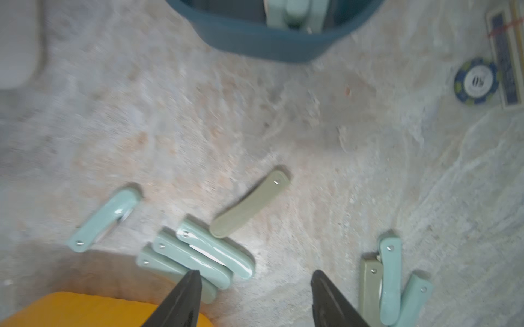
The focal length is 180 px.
the loose olive knife fingertip range = 5 in
